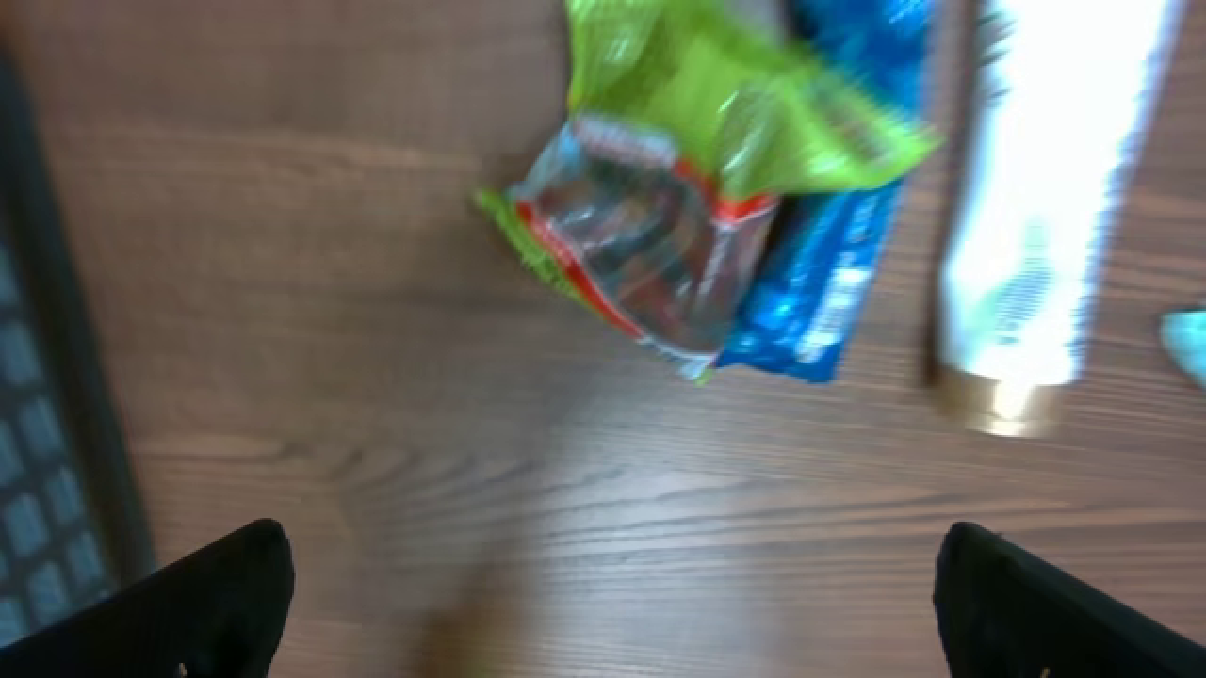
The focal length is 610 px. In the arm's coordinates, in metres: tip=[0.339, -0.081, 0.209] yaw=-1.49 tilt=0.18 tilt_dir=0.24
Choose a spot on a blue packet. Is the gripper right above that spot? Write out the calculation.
Blue packet: pixel (798, 317)
Where the gripper would land: (615, 308)
Offset right in the picture: about 0.079 m
Offset up in the picture: about -0.004 m
Picture right, in the arm's axes = (cos(yaw), sin(yaw)) = (cos(-1.49), sin(-1.49)) = (0.081, -0.997)
Picture up, in the arm's axes = (-sin(yaw), cos(yaw)) = (0.997, 0.081)
Move = offset right * picture right + offset up * picture up = 0.079 * (0.081, -0.997) + (-0.004) * (0.997, 0.081) = (0.002, -0.079) m
New position = tip + move = (0.339, -0.081) + (0.002, -0.079) = (0.341, -0.160) m
Distance to move = sqrt(0.002^2 + (-0.079)^2) = 0.079 m
Lined up (within 0.02 m)? 0.079 >= 0.02, so no
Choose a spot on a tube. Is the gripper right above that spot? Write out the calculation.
Tube: pixel (1075, 53)
Where the gripper would land: (615, 308)
Offset right in the picture: about 0.179 m
Offset up in the picture: about 0.104 m
Picture right, in the arm's axes = (cos(yaw), sin(yaw)) = (cos(-1.49), sin(-1.49)) = (0.081, -0.997)
Picture up, in the arm's axes = (-sin(yaw), cos(yaw)) = (0.997, 0.081)
Move = offset right * picture right + offset up * picture up = 0.179 * (0.081, -0.997) + 0.104 * (0.997, 0.081) = (0.118, -0.170) m
New position = tip + move = (0.339, -0.081) + (0.118, -0.170) = (0.457, -0.251) m
Distance to move = sqrt(0.118^2 + (-0.170)^2) = 0.207 m
Lined up (within 0.02 m)? 0.207 >= 0.02, so no
